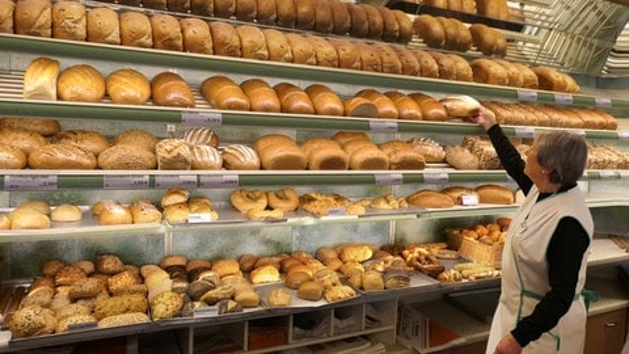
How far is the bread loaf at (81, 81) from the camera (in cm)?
223.8
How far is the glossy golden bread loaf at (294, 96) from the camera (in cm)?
274.0
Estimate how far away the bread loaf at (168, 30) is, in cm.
242.6
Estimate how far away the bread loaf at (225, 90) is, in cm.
260.2
